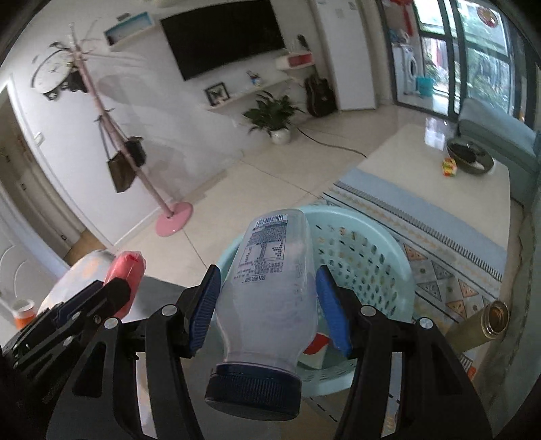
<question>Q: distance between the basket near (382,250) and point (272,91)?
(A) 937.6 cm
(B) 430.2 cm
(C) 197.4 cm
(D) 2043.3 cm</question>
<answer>(C) 197.4 cm</answer>
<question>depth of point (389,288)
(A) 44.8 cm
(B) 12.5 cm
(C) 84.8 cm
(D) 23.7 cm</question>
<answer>(D) 23.7 cm</answer>
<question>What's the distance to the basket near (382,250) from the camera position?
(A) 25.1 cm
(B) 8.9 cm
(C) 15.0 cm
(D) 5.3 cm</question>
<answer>(A) 25.1 cm</answer>
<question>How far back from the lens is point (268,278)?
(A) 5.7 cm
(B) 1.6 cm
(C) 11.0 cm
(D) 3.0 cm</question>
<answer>(C) 11.0 cm</answer>
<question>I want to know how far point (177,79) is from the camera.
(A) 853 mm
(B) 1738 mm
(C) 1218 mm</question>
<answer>(C) 1218 mm</answer>
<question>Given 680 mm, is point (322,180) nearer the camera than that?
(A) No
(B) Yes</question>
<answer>(A) No</answer>
